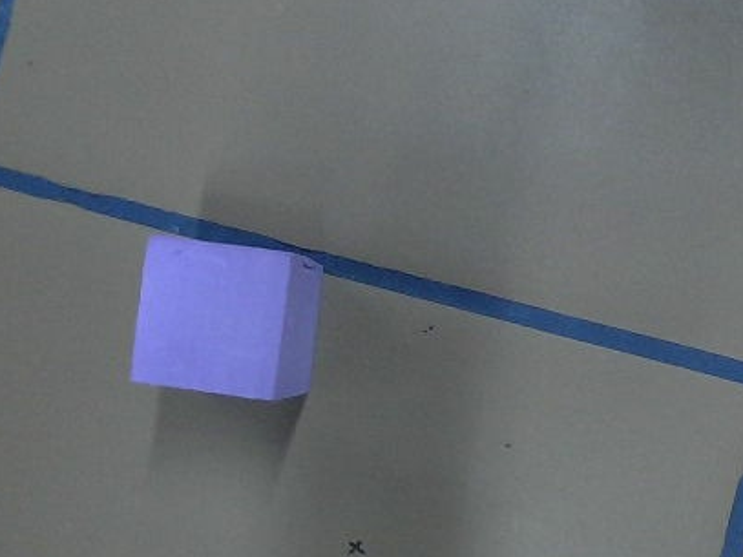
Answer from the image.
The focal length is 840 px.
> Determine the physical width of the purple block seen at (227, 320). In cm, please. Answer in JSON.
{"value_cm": 7.7}
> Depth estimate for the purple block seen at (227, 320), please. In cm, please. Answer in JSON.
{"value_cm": 33.9}
